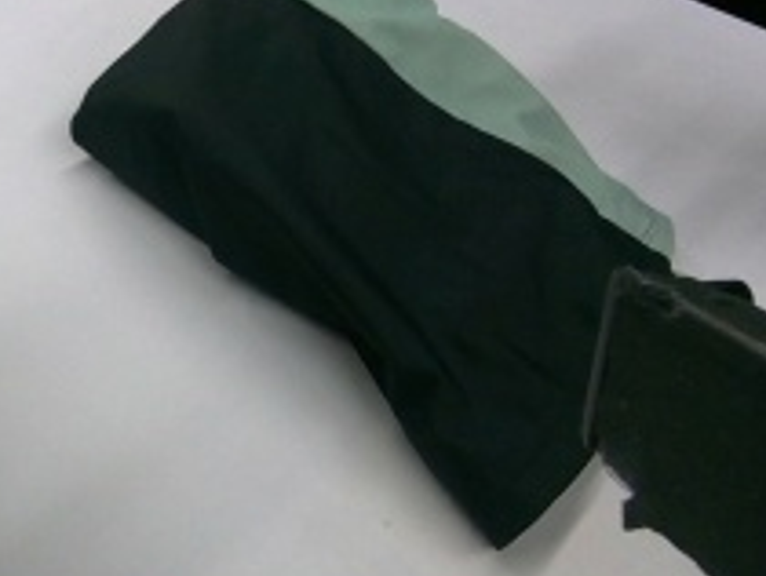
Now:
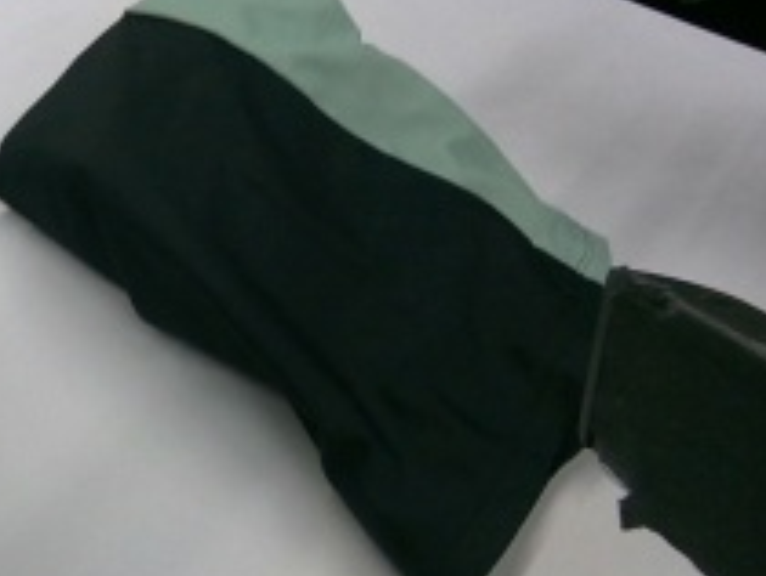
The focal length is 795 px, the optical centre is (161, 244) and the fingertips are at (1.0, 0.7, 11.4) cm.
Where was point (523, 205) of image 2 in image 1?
[589, 177]
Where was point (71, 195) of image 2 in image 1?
[156, 139]
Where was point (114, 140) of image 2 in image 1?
[200, 91]
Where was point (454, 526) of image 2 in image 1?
[519, 460]
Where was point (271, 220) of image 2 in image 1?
[349, 171]
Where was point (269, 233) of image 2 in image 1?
[347, 182]
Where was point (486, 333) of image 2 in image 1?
[553, 288]
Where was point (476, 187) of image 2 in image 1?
[544, 155]
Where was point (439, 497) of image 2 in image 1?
[504, 432]
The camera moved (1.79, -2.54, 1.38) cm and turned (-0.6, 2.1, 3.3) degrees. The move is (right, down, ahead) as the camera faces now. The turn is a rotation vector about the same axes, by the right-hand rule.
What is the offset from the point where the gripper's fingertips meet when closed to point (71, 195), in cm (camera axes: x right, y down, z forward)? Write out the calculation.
In image 1: (156, 139)
Lens distortion: small
With the camera's turn undone = (156, 139) rotated by (0.6, -2.1, -3.3) degrees = (121, 132)
Parallax in y = 132 − 195 = -63 px
Pixels from centre = 132 − 244 = -112 px
Depth = (focal length × move down − pixels from centre × move ahead) ÷ parallax = (795 × (-2.54) − (-112) × 1.38) ÷ (-63) = (-2019.3 − (-154.56)) ÷ (-63) = -1864.74 ÷ (-63) = 29.6 cm
Right of the camera = (x − centre x) × depth ÷ focal length = (71 − 161) × 29.6 ÷ 795 = -3.4 cm
Down from the camera = (y − centre y) × depth ÷ focal length = (195 − 244) × 29.6 ÷ 795 = -1.8 cm
Offset = (right, down, depth) − fingertips = (-3.4, -1.8, 29.6) − (1.0, 0.7, 11.4) = (-4.4, -2.5, 18.2) cm
Would the fingertips close on that exact spot? no
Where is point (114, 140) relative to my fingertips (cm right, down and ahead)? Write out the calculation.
In image 1: (200, 91)
Lens distortion: small
With the camera's turn undone = (200, 91) rotated by (0.6, -2.1, -3.3) degrees = (162, 81)
Parallax in y = 81 − 140 = -59 px
Pixels from centre = 81 − 244 = -163 px
Depth = (focal length × move down − pixels from centre × move ahead) ÷ parallax = (795 × (-2.54) − (-163) × 1.38) ÷ (-59) = (-2019.3 − (-224.94)) ÷ (-59) = -1794.36 ÷ (-59) = 30.4 cm
Right of the camera = (x − centre x) × depth ÷ focal length = (114 − 161) × 30.4 ÷ 795 = -1.8 cm
Down from the camera = (y − centre y) × depth ÷ focal length = (140 − 244) × 30.4 ÷ 795 = -4.0 cm
Offset = (right, down, depth) − fingertips = (-1.8, -4.0, 30.4) − (1.0, 0.7, 11.4) = (-2.8, -4.7, 19.0) cm
Would the fingertips close on that exact spot? no
